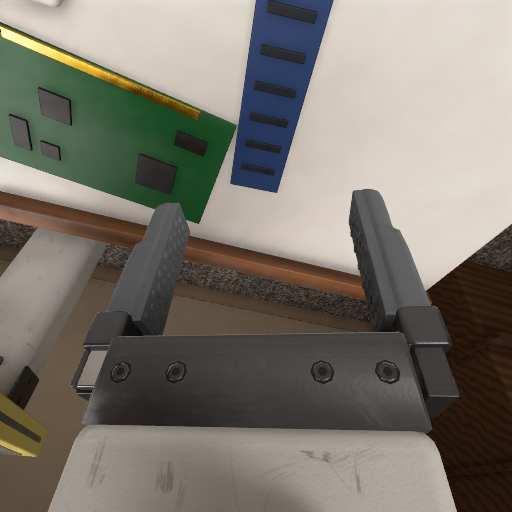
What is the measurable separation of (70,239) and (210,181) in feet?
0.829

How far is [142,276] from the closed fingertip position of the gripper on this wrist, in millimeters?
56

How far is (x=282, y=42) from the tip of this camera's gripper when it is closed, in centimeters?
21.3

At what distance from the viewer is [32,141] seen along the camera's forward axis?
356 millimetres

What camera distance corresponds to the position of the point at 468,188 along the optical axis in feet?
1.191

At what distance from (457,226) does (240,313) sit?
61.05 inches

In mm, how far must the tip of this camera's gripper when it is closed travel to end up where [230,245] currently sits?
343

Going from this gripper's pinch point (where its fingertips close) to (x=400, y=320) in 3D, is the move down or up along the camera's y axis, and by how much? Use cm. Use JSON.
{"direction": "down", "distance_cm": 3.5}

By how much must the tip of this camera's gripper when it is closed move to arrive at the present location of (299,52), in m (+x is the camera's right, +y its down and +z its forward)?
(0.034, -0.159, 0.139)

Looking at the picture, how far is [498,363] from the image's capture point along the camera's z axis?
46.05 inches

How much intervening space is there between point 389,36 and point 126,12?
0.726 ft

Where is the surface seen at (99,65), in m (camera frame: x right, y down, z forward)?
(-0.147, -0.179, 0.290)

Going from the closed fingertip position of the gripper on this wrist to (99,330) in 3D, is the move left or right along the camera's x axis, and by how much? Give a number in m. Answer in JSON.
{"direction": "left", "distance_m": 0.048}

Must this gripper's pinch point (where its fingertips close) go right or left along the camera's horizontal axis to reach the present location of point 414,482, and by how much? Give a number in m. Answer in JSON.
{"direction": "right", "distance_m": 0.022}

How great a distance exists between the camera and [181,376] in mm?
67

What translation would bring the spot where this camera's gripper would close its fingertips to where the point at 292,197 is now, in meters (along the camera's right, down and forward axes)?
(0.043, -0.056, 0.264)

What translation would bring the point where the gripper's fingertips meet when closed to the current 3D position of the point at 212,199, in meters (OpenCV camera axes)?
(-0.061, -0.056, 0.276)

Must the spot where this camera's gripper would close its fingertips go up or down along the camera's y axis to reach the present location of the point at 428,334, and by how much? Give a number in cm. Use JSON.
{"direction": "down", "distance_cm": 3.8}

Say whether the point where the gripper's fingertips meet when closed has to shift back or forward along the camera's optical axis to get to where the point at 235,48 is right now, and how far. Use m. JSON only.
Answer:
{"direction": "forward", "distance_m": 0.143}

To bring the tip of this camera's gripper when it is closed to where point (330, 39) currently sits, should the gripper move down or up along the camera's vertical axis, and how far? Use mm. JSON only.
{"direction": "up", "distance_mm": 166}
